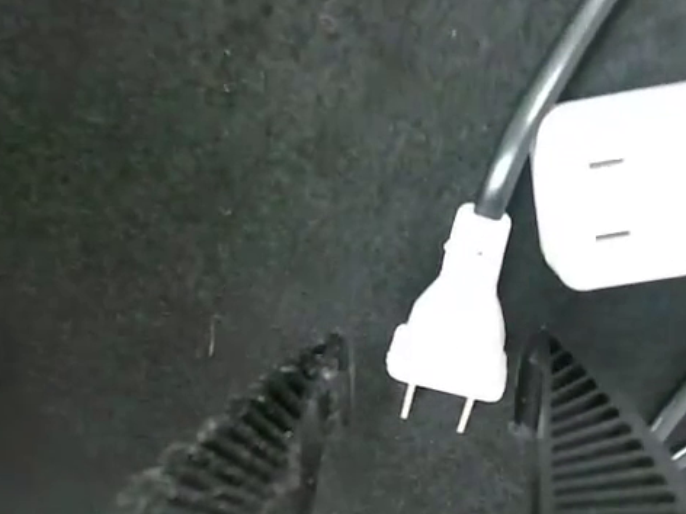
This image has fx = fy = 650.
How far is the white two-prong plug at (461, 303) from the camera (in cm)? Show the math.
True size ≈ 3.5 cm
Opposite edges: (440, 391), (482, 216)
Apparent size = √((482 − 440)² + (391 − 216)²) = 180 px
Depth = focal length × true size / apparent size = 650 × 3.5 / 180 = 12.6 cm
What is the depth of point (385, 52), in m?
0.110
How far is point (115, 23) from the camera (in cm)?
10.9
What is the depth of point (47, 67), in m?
0.113
